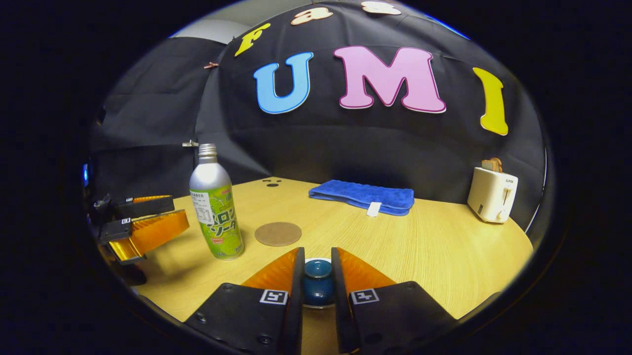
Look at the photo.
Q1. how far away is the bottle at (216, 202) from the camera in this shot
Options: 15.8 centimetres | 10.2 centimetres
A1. 15.8 centimetres

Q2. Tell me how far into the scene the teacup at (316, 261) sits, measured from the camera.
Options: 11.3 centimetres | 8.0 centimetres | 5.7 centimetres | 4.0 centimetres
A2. 11.3 centimetres

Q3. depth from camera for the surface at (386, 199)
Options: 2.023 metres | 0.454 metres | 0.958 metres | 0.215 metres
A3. 0.454 metres

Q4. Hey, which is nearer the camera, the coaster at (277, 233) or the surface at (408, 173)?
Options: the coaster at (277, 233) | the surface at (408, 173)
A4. the coaster at (277, 233)

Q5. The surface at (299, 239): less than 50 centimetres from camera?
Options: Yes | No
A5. Yes

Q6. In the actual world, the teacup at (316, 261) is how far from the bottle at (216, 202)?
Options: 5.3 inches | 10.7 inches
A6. 5.3 inches

